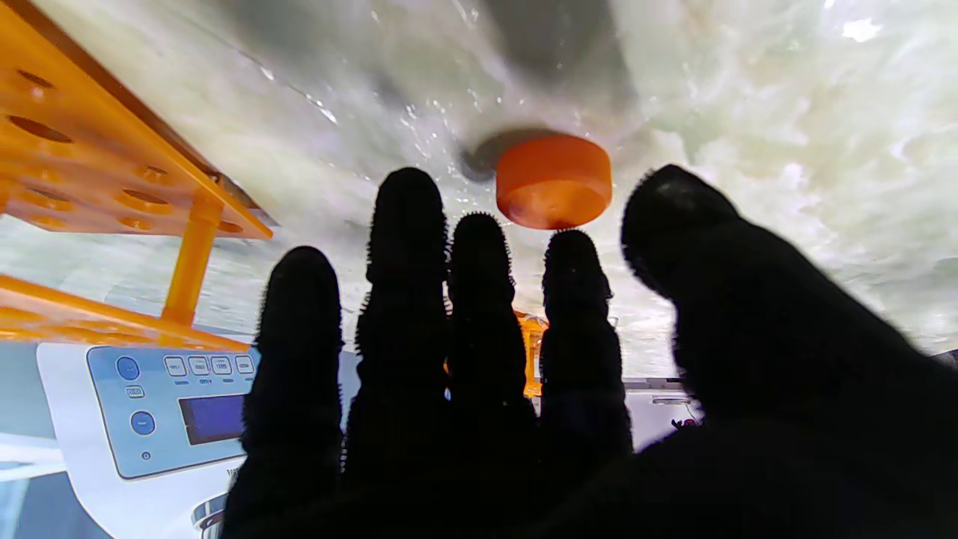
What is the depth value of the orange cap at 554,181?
10.9 centimetres
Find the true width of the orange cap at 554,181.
3.2 centimetres
